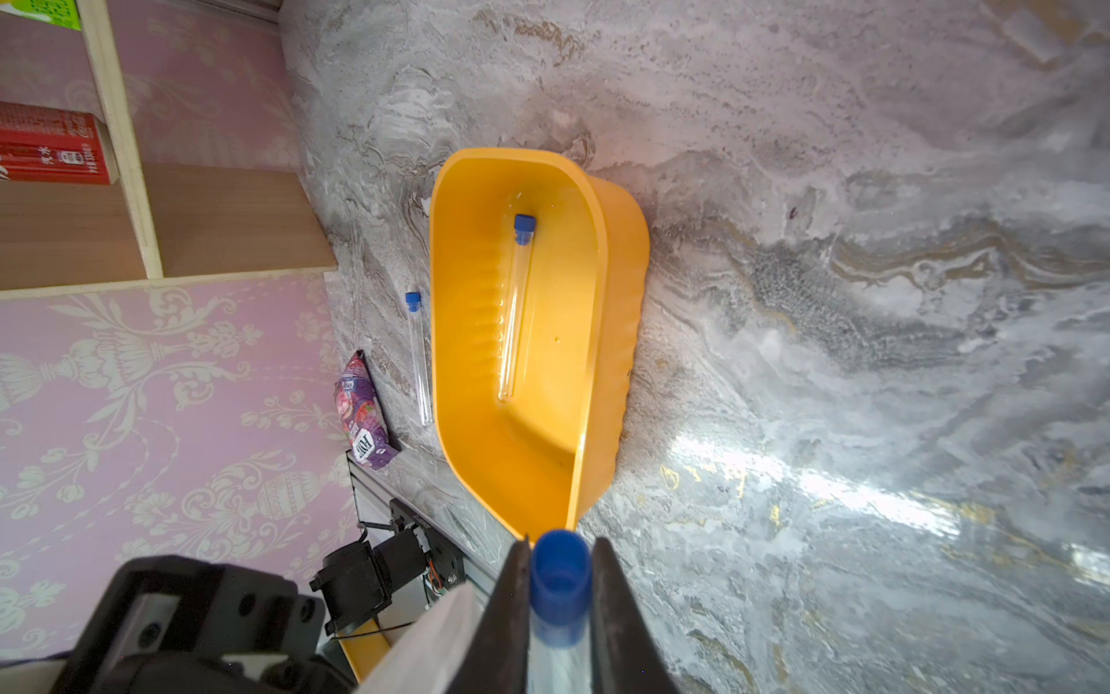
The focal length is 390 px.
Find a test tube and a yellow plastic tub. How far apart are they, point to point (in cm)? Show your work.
Test tube: at (526, 222), depth ≈ 29.4 cm
Yellow plastic tub: at (529, 449), depth ≈ 34.9 cm
Offset across the image ≈ 17.4 cm
Depth offset = 34.9 - 29.4 = 5.5 cm
Straight-line distance = √(offset across the image² + depth offset²) = √(17.4² + 5.5²) = 18.2 cm
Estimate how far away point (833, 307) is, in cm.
18.3
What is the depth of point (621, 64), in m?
0.23
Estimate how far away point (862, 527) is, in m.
0.19
